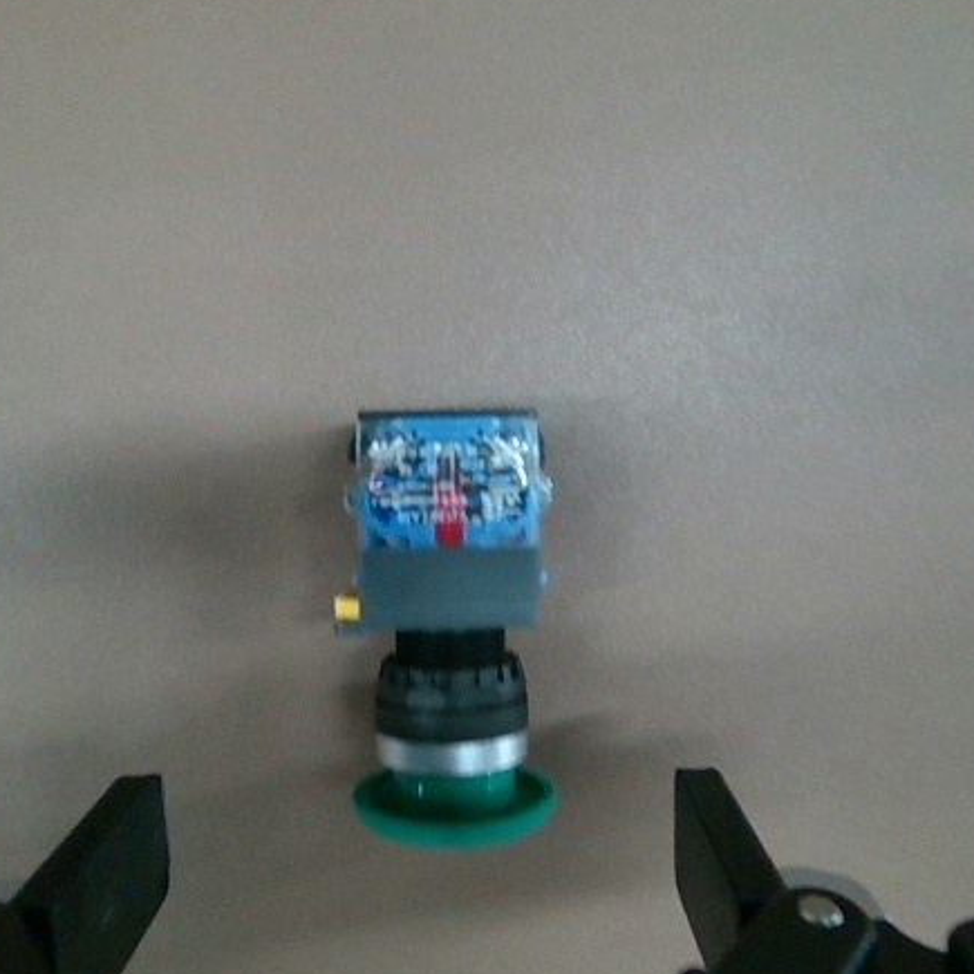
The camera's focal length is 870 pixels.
[INFO] Fingers up or down in cam image for the button located at (446, 630): up
[INFO] lens-to-button located at (446, 630) distance (meters): 0.154
[INFO] the button located at (446, 630) offset left or right of the gripper (meters): 0.005 to the right
